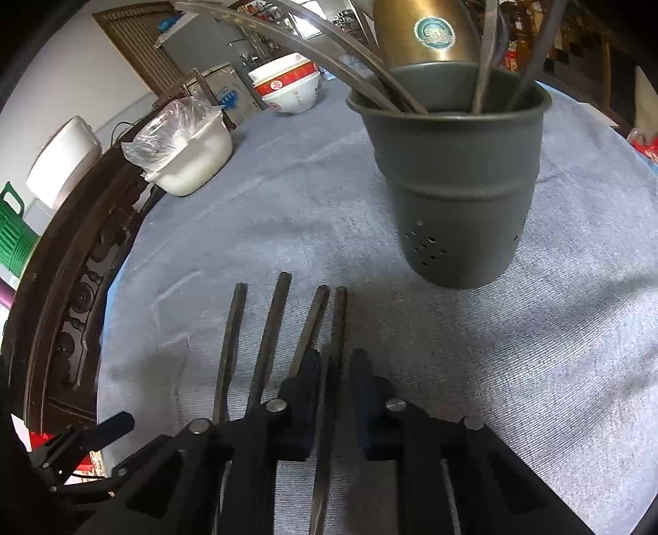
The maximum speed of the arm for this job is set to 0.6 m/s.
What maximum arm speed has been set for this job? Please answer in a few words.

0.6 m/s

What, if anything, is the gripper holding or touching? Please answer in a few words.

It does not appear to be holding anything.

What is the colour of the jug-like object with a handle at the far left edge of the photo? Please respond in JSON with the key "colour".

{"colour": "green"}

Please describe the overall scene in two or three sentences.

A fisheye view shows a table covered with a grey-blue cloth, on which a dark grey container holds several long metal utensils. Four slender, dark sticks lie on the cloth close to the black gripper. White bowls, one of them containing clear plastic, and a carved dark wooden chair are visible towards the left.

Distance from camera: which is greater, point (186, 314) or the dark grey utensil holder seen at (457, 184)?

point (186, 314)

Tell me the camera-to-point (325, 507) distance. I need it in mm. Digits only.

95

